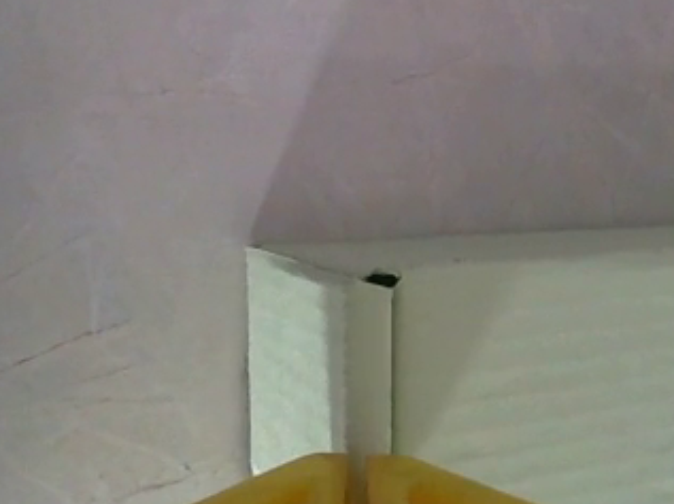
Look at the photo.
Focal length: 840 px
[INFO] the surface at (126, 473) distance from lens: 12.7 cm
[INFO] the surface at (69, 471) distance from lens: 12.3 cm
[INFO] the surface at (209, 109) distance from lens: 12.4 cm
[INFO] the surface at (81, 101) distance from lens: 11.6 cm
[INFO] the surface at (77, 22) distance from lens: 11.4 cm
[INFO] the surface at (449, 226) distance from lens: 14.5 cm
